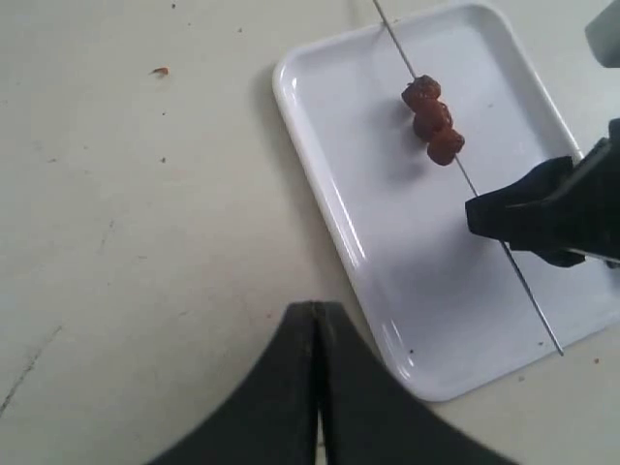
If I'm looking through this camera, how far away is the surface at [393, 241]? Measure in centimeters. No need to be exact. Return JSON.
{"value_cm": 33}
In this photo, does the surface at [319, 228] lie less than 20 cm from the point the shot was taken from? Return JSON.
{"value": false}
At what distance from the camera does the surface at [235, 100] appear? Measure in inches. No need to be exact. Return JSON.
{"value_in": 14}
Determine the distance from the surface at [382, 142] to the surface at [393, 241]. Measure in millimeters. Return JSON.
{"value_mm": 73}
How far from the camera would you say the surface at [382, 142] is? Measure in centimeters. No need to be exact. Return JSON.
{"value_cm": 35}
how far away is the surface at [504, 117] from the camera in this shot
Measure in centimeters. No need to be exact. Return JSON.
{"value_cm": 36}
